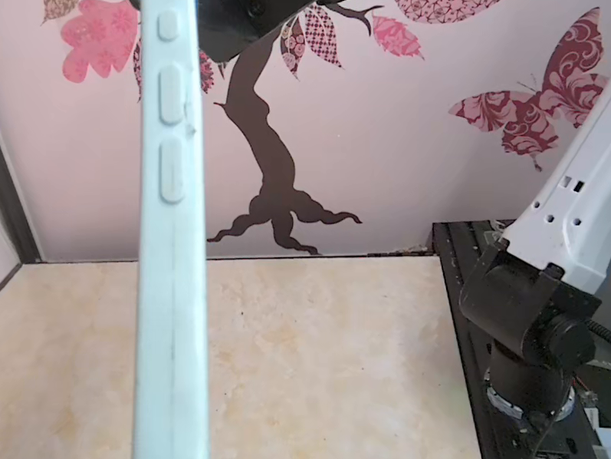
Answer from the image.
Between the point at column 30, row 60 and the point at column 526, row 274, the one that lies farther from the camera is the point at column 30, row 60.
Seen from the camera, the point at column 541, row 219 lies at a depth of 48.8 cm.
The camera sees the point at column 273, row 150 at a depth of 81.2 cm.
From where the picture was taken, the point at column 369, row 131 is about 79.3 cm away.
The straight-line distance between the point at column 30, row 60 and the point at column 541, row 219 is 72.9 cm.
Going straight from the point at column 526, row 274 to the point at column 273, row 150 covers 42.1 cm.
